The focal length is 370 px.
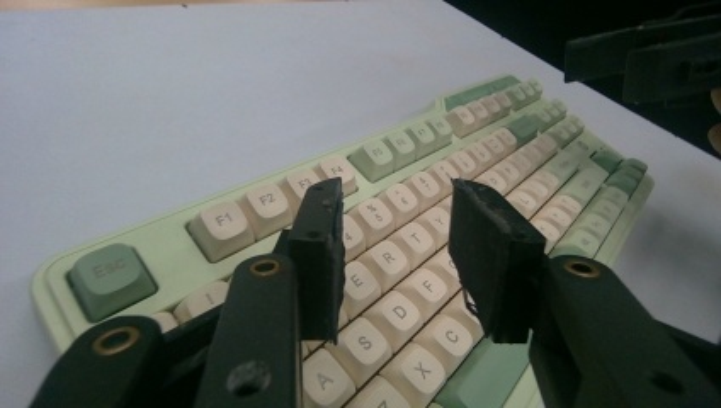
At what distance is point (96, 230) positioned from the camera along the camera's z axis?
15.7cm

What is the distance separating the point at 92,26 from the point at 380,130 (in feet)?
0.71

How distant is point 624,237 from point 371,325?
7.49 inches

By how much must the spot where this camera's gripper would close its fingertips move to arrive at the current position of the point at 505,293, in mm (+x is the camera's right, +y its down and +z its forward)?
(21, 17, -33)

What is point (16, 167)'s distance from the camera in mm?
167

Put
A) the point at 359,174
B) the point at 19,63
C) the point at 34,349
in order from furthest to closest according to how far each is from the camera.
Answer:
the point at 19,63 > the point at 359,174 > the point at 34,349

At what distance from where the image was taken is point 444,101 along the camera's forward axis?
26.3 centimetres

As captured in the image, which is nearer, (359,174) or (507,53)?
(359,174)

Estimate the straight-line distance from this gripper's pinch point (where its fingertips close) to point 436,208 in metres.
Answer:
0.07

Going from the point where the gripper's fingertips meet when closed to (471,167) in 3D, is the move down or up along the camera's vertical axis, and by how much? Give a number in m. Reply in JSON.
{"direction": "up", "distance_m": 0.023}

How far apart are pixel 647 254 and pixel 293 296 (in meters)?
0.29

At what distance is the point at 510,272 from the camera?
77 millimetres

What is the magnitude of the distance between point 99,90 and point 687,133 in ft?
1.93

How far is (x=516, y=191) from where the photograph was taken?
0.706 feet

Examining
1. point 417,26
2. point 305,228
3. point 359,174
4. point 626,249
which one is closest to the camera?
point 305,228

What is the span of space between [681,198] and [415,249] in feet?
1.04

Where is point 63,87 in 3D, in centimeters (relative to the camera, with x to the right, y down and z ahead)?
(-17.1, -6.7, 21.1)

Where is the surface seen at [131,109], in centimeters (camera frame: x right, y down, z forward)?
(-13.3, -5.5, 21.4)

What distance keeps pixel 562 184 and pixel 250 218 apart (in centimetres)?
19.7

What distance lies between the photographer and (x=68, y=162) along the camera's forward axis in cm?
17.7

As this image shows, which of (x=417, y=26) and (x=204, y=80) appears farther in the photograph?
(x=417, y=26)

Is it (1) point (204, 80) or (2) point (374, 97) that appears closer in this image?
(1) point (204, 80)

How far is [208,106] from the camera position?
23.6 centimetres

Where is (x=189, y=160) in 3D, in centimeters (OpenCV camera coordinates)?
(-9.3, -2.4, 20.0)

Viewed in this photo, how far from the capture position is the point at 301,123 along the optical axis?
0.821ft

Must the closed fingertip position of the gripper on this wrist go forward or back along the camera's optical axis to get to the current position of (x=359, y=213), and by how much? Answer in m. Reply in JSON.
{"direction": "forward", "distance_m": 0.046}

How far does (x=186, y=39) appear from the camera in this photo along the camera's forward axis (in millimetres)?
283
